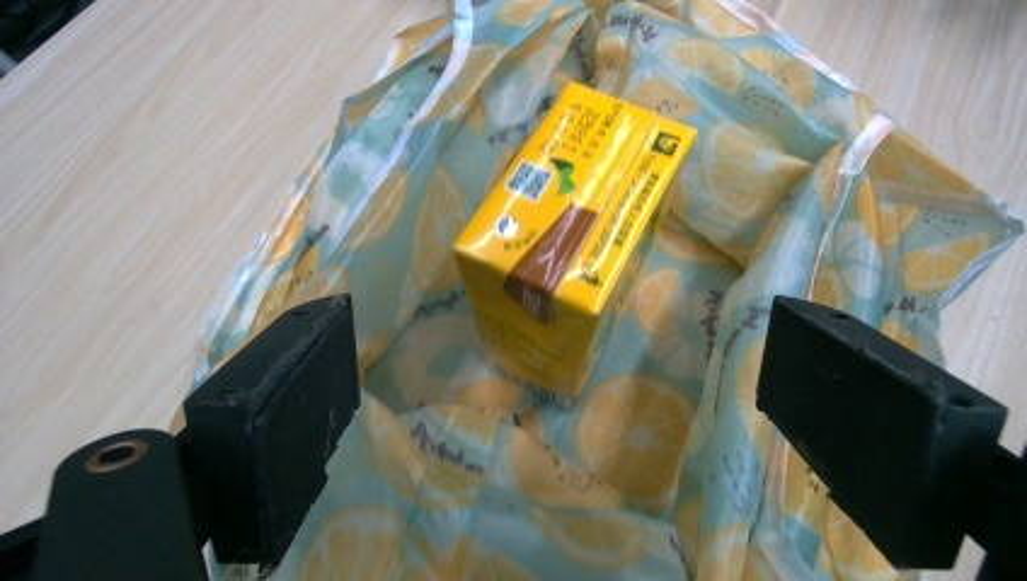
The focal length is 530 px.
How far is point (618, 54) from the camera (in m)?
0.22
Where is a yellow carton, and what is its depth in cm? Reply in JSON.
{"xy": [553, 243], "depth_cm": 13.0}
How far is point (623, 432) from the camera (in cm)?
21.2
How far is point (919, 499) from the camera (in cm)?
6.6
